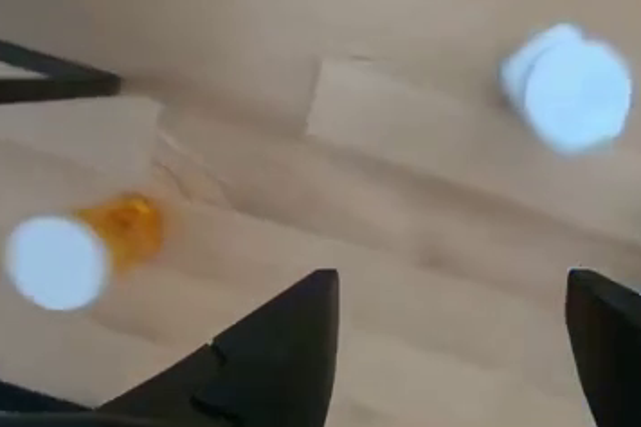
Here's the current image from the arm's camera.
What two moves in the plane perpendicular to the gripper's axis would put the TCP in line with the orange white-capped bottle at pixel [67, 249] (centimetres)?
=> left 16 / down 6
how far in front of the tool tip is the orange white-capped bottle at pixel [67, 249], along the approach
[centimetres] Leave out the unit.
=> 14
